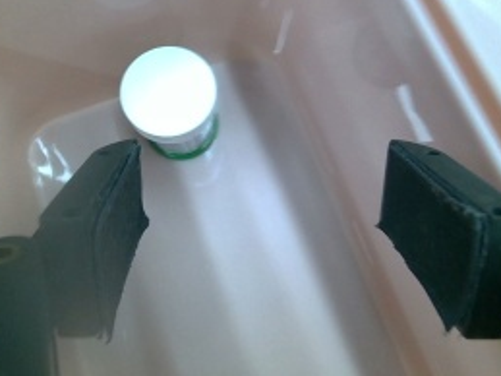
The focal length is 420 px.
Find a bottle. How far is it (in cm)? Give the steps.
Position in the image: (169, 101)
Edges: (120, 102), (217, 102)
Apparent span = 217 - 120 = 97 px
Actual span ≈ 4.0 cm
Distance from the camera = focal length × actual span / apparent span = 420 × 4.0 / 97 = 17.3 cm
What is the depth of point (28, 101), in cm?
20.7
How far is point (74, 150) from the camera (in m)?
0.23
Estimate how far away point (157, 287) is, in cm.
21.5
